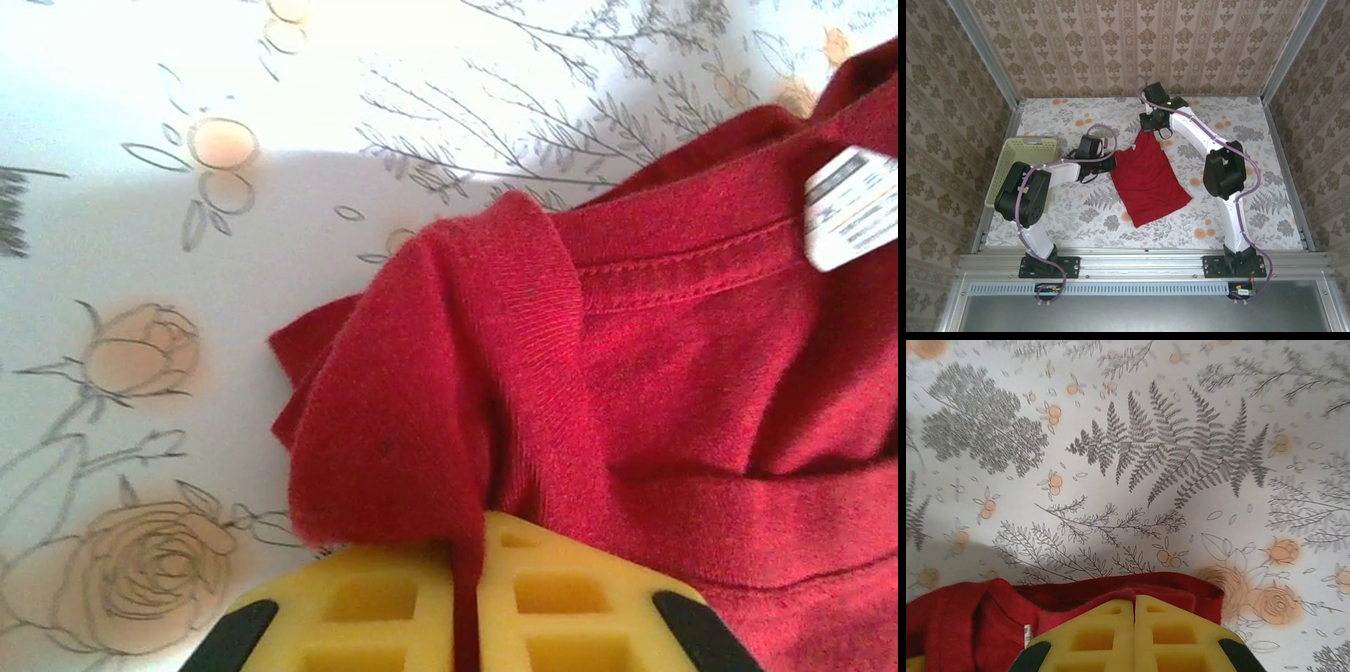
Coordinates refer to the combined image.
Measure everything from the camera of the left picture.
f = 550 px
Prompt: From the fingertips, how far forward (along the gripper axis) is the white label near (855,206) (millimetres)? Format: JSON
Response: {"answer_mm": 41}

Prompt: Can you confirm the jaws are lined up with the white label near (855,206) to within 50 millimeters? Format: JSON
Response: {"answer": false}

